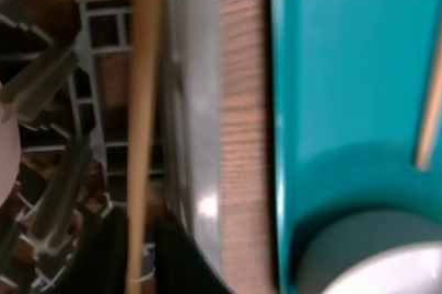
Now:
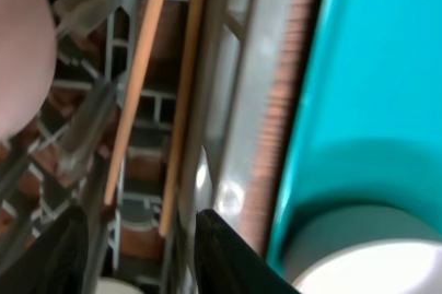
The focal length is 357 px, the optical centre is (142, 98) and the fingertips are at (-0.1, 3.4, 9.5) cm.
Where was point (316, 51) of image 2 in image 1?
[279, 73]
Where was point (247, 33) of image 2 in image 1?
[185, 84]
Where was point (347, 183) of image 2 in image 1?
[342, 191]
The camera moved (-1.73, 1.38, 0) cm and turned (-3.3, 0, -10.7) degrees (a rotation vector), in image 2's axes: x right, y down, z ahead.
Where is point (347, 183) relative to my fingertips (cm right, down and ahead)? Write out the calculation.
In image 1: (342, 191)
Lens distortion: small
Corrected for the turn = (342, 191) rotated by (3.3, 0, 10.7) degrees = (320, 204)
Disparity in x = 320 - 347 = -27 px
Pixels from centre = 320 - 142 = 178 px
Depth = (focal length · move right - pixels from centre · move ahead) / disparity = (357 · (-1.73) - 178 · 0) / (-27) = (-617.61 - 0) / (-27) = -617.61 / (-27) = 22.9 cm
Right of the camera ≈ 13.3 cm
Down from the camera ≈ 5.5 cm
Offset = (right, down, depth) - fingertips = (13.3, 5.5, 22.9) - (-0.1, 3.4, 9.5) = (13.4, 2.1, 13.4) cm
Between the fingers? no
